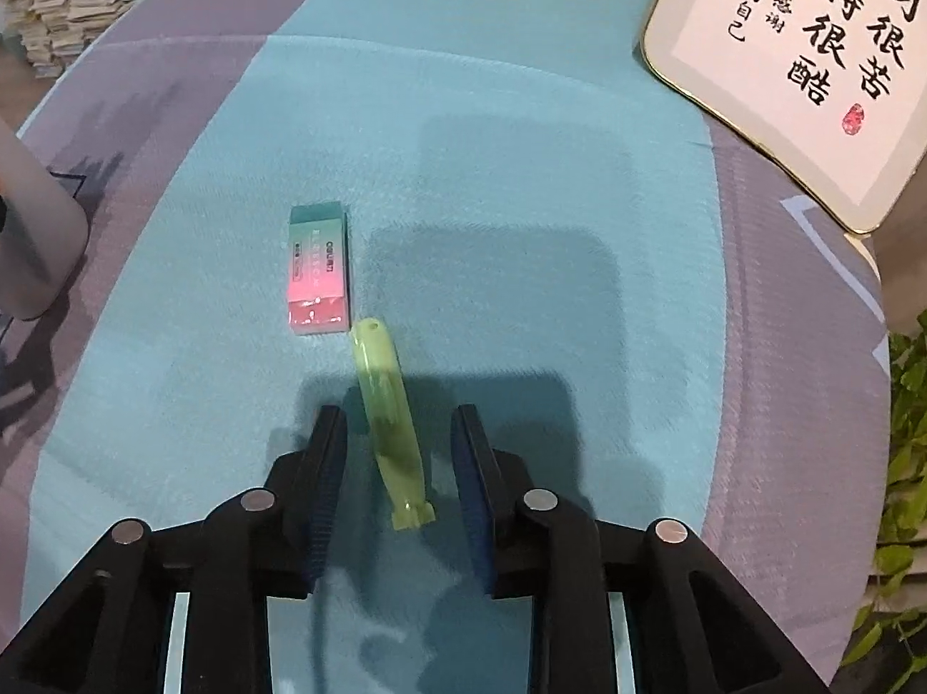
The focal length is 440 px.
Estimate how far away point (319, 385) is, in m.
0.143
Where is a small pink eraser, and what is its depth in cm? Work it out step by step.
Pixel: (319, 290)
Endpoints: (289, 269), (347, 267)
Apparent span = √((347 − 289)² + (269 − 267)²) = 58 px
True span ≈ 2.0 cm
Depth = focal length × true span ÷ apparent span = 440 × 2.0 ÷ 58 = 15.2 cm
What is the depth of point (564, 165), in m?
0.174
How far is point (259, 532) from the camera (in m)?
0.068
